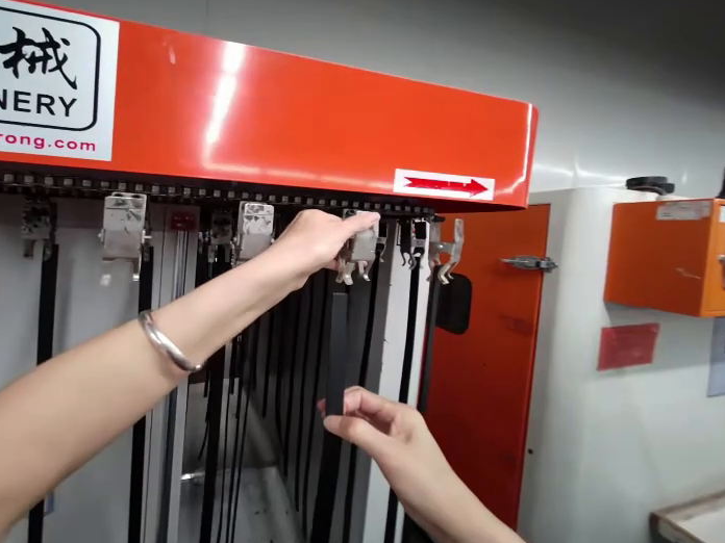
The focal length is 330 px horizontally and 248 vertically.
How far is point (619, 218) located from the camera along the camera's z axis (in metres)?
0.946

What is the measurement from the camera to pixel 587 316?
3.326ft

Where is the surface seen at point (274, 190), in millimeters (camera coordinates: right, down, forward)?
(-81, -99, 292)

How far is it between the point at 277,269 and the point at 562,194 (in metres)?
0.978

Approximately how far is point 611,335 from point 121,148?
1178mm

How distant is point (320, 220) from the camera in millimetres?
270

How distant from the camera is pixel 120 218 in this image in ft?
0.675

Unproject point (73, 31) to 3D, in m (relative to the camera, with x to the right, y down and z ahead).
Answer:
(-0.200, -0.223, 0.170)

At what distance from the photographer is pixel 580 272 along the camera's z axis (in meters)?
0.993

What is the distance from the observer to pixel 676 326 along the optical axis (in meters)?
1.130

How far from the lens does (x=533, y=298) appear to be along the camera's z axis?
1085 mm

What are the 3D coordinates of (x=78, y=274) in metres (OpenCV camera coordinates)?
(-0.408, 0.011, 0.415)

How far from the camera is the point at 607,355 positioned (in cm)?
104.6

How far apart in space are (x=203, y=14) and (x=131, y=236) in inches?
69.56

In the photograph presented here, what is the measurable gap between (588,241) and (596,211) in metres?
0.099

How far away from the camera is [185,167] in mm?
232
